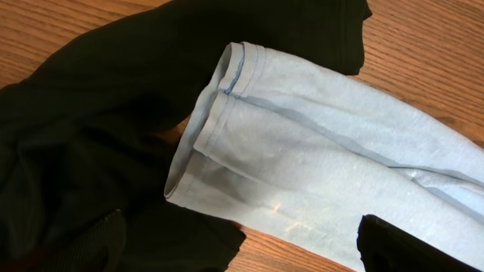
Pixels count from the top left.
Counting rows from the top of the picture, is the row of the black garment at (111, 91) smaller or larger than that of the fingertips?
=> Smaller.
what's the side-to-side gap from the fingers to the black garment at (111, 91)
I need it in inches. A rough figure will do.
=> Left: 4 in.
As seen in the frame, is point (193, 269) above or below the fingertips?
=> Below.
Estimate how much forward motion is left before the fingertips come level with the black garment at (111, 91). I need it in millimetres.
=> About 115 mm.
